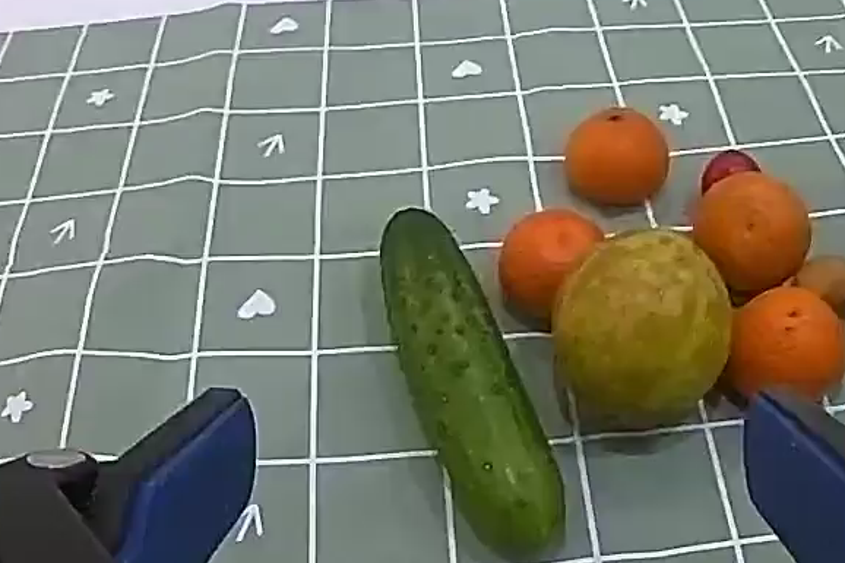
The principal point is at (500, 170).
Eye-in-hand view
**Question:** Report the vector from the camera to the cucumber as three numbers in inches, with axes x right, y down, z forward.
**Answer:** (-0.2, 3.5, 13.8)

